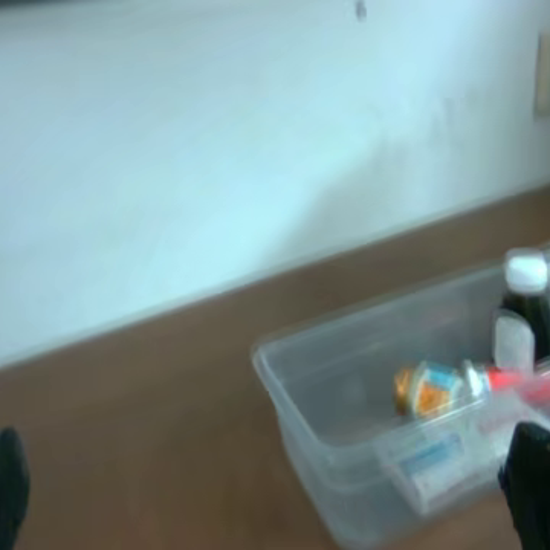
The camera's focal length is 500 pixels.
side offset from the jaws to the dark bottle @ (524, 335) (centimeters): right 21
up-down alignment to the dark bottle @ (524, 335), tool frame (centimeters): down 16
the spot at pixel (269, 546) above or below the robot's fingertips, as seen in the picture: below
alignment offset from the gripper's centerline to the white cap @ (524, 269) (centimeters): right 21, down 10
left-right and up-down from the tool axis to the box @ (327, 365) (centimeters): right 5, down 17
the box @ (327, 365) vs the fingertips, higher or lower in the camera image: higher
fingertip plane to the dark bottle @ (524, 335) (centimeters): 28
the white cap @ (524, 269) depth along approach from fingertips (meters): 0.29
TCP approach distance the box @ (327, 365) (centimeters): 26
